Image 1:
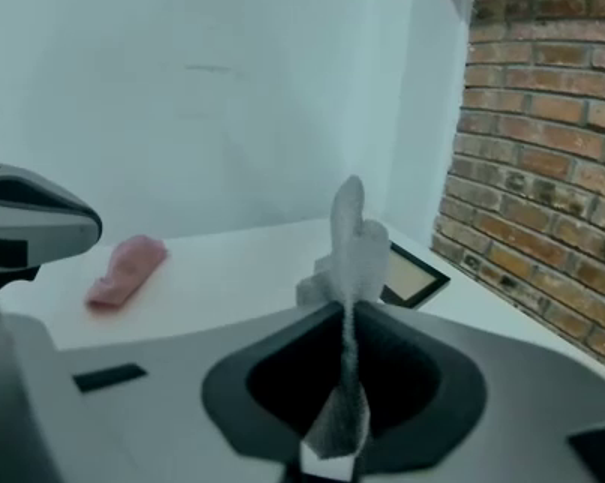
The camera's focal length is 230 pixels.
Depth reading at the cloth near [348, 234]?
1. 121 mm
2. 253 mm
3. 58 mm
1. 121 mm
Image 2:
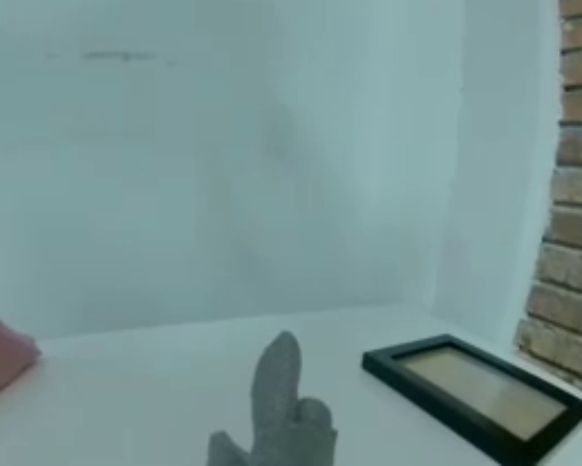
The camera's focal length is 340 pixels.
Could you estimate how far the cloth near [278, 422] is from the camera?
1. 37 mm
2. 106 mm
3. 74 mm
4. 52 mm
2. 106 mm
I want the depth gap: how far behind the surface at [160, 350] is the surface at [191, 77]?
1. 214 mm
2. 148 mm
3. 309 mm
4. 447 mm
2. 148 mm
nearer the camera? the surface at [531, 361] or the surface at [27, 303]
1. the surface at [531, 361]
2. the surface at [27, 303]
2. the surface at [27, 303]
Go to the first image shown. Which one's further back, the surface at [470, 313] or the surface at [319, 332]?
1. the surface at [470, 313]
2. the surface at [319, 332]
1. the surface at [470, 313]
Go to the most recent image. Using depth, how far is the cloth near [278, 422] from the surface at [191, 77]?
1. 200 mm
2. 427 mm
2. 427 mm
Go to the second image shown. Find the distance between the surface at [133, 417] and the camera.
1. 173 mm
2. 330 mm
1. 173 mm
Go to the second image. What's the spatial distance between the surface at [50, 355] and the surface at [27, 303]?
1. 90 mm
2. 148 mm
2. 148 mm
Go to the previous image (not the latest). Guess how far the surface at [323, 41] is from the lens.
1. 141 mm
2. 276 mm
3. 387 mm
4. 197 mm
3. 387 mm
